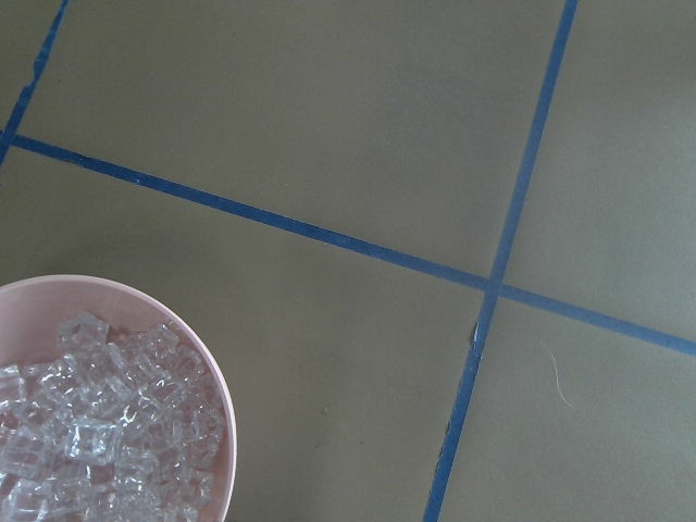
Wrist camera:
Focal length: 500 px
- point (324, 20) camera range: 420 millimetres
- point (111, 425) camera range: 324 millimetres
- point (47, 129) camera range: 402 millimetres
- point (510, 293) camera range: 387 millimetres
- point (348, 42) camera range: 417 millimetres
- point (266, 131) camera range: 404 millimetres
